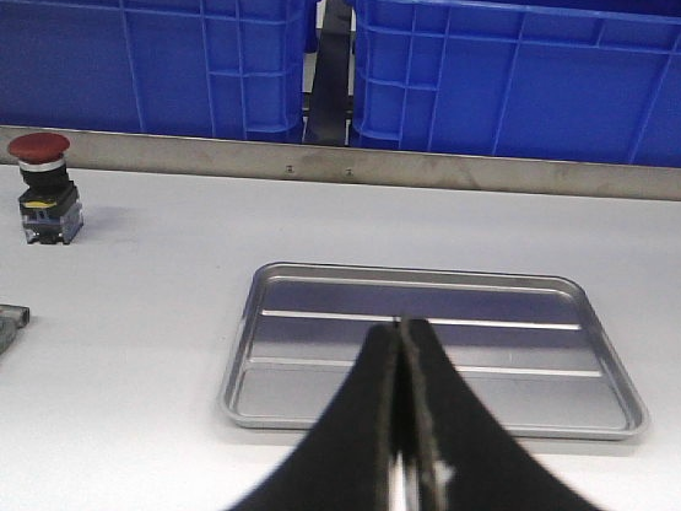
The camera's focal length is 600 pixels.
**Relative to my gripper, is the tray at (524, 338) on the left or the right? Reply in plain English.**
That's right.

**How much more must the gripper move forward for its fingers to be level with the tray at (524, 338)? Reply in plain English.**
Still 9.9 in.

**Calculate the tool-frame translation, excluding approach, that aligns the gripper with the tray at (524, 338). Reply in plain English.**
Move 3.4 in right and 6.2 in down.

